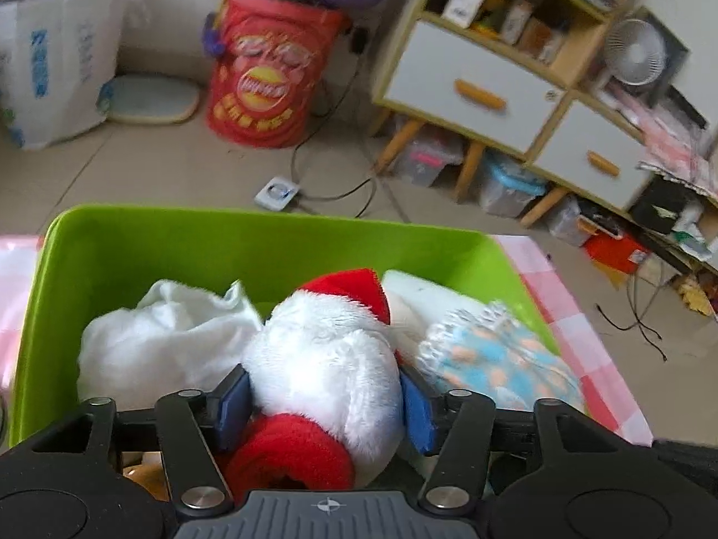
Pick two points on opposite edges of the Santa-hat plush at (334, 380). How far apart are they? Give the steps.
True span: about 4.5 cm
Opposite edges: (251, 388), (398, 375)
Apparent span = sqrt((398 - 251)^2 + (388 - 375)^2) = 148 px
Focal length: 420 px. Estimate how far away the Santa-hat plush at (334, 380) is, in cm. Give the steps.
Depth = focal length * true span / apparent span = 420 * 4.5 / 148 = 12.8 cm
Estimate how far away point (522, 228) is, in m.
1.044
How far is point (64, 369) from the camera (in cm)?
14.2
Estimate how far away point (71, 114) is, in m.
0.711
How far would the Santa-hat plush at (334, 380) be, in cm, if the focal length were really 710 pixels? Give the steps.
Depth = focal length * true span / apparent span = 710 * 4.5 / 148 = 21.6 cm
